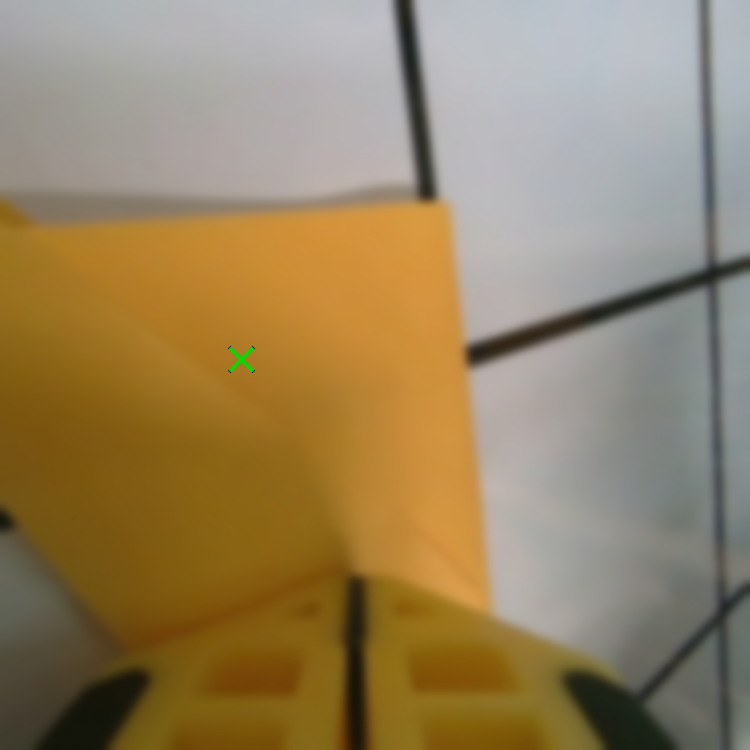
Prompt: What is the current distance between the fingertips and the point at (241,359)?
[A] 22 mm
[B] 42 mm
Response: B

